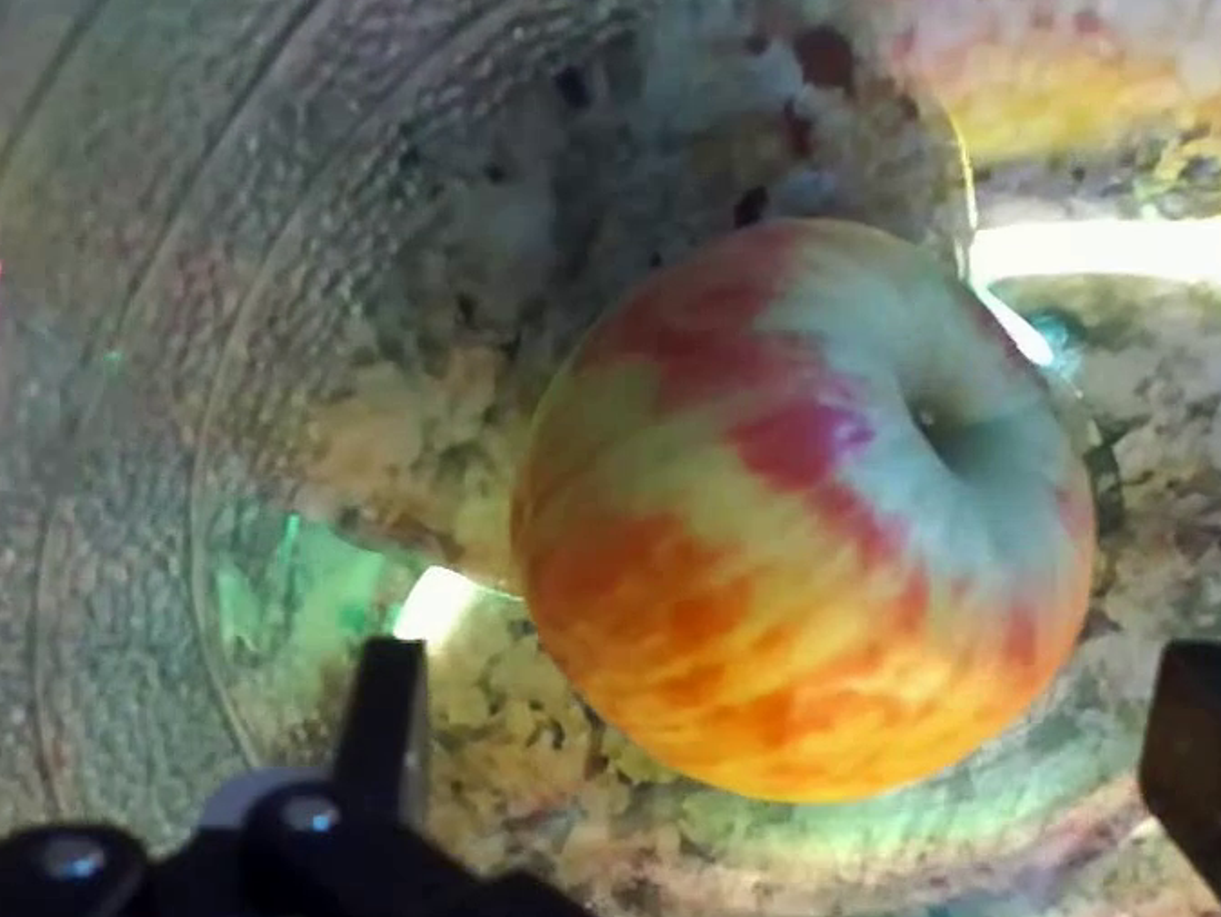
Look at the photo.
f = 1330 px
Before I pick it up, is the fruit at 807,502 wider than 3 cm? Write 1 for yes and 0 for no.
1
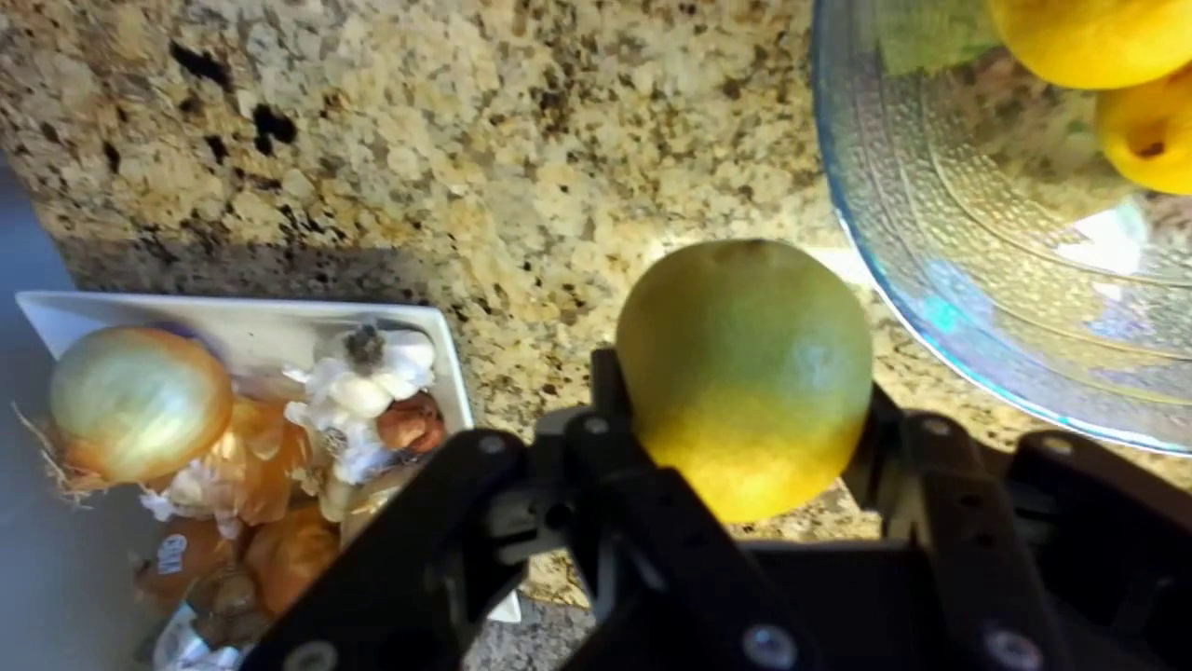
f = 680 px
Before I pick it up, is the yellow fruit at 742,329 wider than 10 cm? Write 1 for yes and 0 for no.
0
